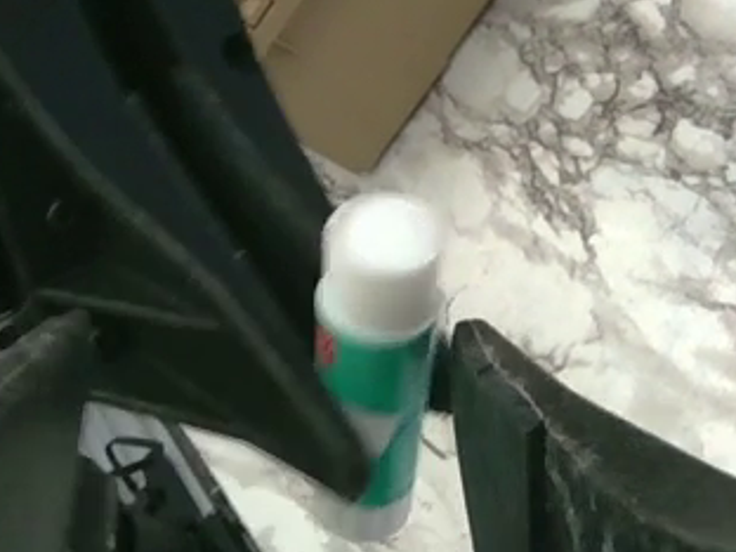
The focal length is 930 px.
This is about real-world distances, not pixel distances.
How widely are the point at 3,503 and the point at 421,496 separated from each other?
0.473m

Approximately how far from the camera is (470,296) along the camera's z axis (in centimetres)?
58.8

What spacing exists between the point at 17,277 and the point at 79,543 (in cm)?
43.4

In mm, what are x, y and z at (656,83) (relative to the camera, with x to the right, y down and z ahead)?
(169, -114, 548)

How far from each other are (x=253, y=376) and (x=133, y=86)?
0.191 ft

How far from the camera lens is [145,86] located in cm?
17.0

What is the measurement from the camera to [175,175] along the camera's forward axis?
0.536 ft

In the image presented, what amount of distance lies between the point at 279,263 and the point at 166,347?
2.9cm

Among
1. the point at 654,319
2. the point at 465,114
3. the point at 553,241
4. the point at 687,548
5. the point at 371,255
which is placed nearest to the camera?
the point at 687,548

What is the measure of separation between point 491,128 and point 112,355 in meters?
0.472

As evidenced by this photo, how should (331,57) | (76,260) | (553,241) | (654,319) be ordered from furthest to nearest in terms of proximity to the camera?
(331,57) → (553,241) → (654,319) → (76,260)

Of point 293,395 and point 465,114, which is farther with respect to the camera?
point 465,114

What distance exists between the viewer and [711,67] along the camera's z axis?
0.528m

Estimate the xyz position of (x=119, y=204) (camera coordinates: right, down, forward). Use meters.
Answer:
(-0.044, -0.013, 0.159)

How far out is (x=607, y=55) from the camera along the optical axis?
57.9cm

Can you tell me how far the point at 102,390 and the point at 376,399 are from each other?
0.206ft

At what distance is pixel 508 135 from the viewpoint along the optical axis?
2.004ft

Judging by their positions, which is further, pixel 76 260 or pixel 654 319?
pixel 654 319

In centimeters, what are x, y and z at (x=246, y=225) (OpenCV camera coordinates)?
(-2.2, -0.9, 16.7)

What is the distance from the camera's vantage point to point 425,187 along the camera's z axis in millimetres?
645

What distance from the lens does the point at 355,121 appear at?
640 mm

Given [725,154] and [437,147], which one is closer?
[725,154]

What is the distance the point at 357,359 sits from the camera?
0.151 m
